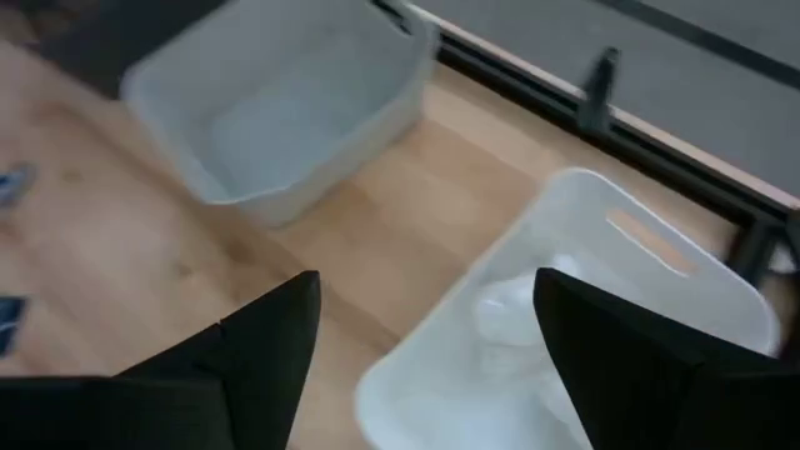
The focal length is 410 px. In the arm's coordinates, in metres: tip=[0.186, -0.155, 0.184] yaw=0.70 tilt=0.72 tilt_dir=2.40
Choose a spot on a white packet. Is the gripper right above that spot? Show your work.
White packet: at (513, 311)
Where the gripper would land: (443, 344)
Offset right in the picture ≈ 0.045 m
Offset up in the picture ≈ 0.016 m
Picture right, in the arm's axes = (cos(yaw), sin(yaw)) = (cos(0.70), sin(0.70)) = (0.765, 0.644)
Picture up, in the arm's axes = (-sin(yaw), cos(yaw)) = (-0.644, 0.765)
Move = offset right × picture right + offset up × picture up = 0.045 × (0.765, 0.644) + 0.016 × (-0.644, 0.765) = (0.024, 0.041) m
Target = tip + move = (0.186, -0.155) + (0.024, 0.041) = (0.210, -0.114) m
Length of the move = √(0.024² + 0.041²) = 0.048 m
Lined up (within 0.02 m)? 0.048 ≥ 0.02, so no
